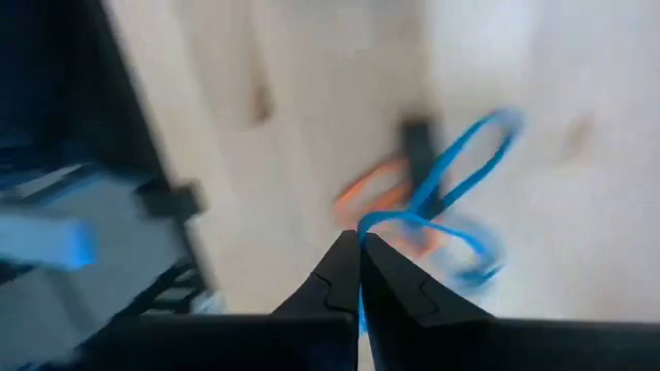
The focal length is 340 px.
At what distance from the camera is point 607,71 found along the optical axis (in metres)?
0.156

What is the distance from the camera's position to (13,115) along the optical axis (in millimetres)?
506

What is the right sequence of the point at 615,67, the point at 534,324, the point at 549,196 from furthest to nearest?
the point at 549,196 > the point at 615,67 > the point at 534,324

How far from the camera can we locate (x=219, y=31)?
19.3 centimetres

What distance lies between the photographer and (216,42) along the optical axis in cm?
19.6

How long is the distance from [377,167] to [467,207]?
59 millimetres

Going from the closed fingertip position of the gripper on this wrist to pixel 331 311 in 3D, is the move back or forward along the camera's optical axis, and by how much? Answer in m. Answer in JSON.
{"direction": "back", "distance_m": 0.051}

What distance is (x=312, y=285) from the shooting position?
0.224 ft

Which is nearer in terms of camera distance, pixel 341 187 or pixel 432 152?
pixel 432 152

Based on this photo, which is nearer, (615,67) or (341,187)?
(615,67)

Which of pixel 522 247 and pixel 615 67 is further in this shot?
pixel 522 247

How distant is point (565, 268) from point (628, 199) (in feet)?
0.169

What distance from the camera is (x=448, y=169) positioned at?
0.636 ft

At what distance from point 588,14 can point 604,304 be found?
168mm

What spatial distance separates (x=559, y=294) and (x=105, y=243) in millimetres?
1522

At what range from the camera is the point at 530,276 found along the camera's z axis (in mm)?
208

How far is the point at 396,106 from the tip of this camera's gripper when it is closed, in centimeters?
10.3

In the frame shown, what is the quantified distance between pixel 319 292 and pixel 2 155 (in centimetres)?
78.4

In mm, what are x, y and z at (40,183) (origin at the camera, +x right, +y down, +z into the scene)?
(-594, -4, 676)

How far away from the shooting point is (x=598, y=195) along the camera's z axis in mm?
179

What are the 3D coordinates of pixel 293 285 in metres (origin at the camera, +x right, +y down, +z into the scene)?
(-0.030, 0.078, 0.260)

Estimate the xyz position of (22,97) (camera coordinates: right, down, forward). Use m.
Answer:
(-0.450, -0.128, 0.482)

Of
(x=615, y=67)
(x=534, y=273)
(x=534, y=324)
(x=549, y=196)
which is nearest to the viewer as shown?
(x=534, y=324)

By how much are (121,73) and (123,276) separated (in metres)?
1.446

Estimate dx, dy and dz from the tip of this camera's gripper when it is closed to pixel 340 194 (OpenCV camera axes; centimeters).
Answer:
(-0.5, -1.3, 10.8)

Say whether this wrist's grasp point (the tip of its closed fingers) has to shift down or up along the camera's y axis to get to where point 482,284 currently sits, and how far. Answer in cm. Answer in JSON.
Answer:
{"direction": "down", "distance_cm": 4.6}

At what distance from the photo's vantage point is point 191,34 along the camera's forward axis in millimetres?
198
